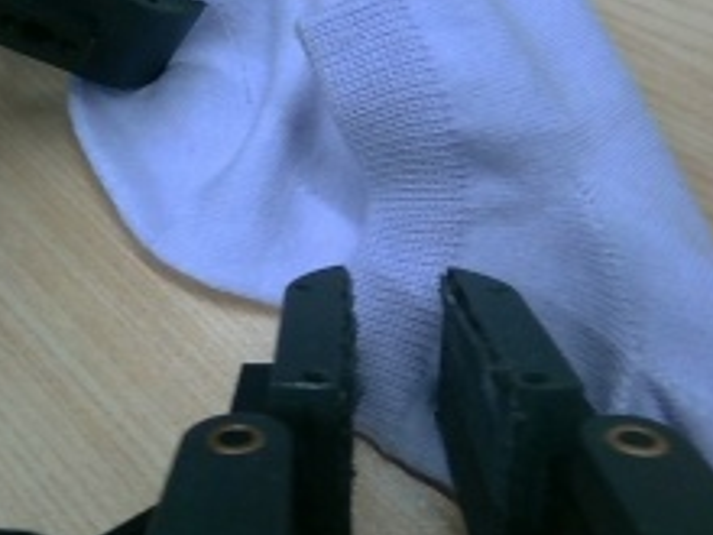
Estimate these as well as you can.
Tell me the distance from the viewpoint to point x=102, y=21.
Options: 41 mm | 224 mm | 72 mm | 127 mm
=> 127 mm
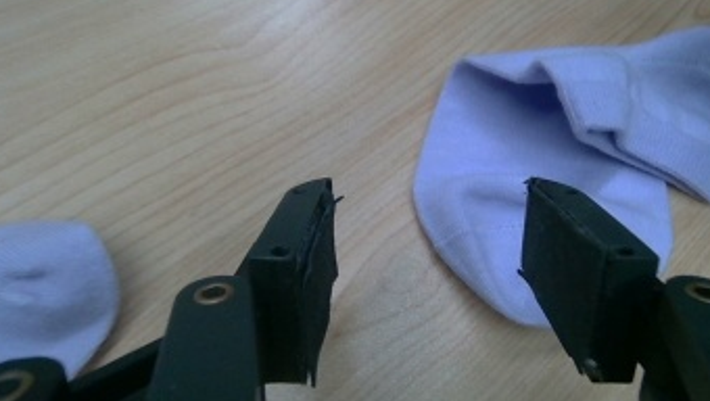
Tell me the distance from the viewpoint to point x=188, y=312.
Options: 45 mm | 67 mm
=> 67 mm
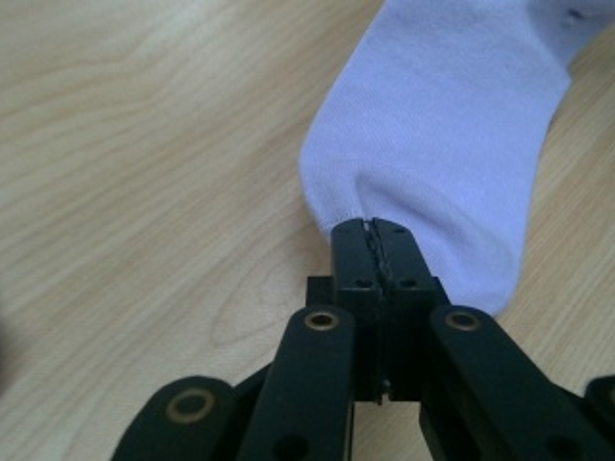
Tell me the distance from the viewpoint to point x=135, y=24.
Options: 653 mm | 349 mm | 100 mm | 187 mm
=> 187 mm
